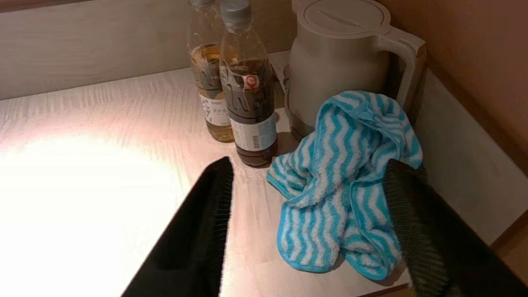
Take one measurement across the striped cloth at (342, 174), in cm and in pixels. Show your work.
Physical size ≈ 22.3 cm
Opposite edges: (321, 272), (361, 91)
Size in pixels = √((361 − 321)² + (272 − 91)²) = 185 px
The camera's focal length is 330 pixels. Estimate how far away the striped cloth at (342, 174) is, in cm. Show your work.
Distance from the camera = focal length × physical size / size in pixels = 330 × 22.3 / 185 = 39.8 cm
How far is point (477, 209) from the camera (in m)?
0.365
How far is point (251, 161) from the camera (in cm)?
50.3
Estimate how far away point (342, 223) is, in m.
0.386
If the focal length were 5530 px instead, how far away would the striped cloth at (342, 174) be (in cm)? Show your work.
Distance from the camera = focal length × physical size / size in pixels = 5530 × 22.3 / 185 = 666.6 cm
